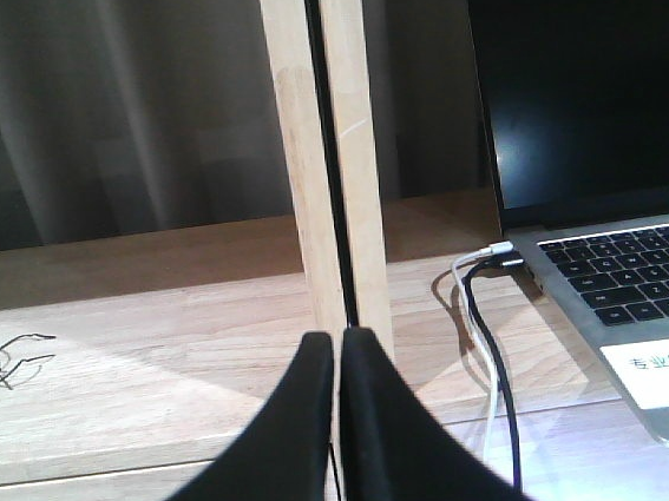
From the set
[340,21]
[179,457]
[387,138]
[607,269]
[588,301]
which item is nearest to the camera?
[340,21]

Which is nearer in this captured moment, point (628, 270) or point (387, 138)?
point (628, 270)

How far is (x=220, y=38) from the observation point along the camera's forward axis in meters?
0.61

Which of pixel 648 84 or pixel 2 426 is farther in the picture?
pixel 648 84

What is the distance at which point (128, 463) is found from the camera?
347 mm

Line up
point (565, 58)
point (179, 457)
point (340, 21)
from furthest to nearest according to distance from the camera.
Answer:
point (565, 58) > point (179, 457) > point (340, 21)

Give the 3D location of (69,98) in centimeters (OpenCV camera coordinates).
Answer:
(-28.3, -16.3, 62.3)

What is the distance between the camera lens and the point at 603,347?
353mm

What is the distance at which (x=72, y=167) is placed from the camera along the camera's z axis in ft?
2.15

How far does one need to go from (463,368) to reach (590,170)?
228 mm

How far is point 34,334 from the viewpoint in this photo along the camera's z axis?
1.512 feet

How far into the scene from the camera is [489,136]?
488 mm

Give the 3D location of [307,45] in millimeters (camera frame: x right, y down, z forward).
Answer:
(-12, -88, 247)

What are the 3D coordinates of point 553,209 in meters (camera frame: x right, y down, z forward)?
(0.183, -0.035, 0.489)

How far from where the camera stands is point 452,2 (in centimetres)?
58.6

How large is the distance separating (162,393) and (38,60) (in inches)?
16.28

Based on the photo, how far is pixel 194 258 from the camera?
0.55 m

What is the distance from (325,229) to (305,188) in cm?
2.5

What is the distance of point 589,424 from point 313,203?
0.22 metres

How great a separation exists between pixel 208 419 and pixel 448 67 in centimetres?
44.1

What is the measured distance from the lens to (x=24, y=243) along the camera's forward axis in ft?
2.26

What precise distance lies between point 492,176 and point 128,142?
0.40 m

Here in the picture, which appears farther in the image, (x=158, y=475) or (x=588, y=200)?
(x=588, y=200)
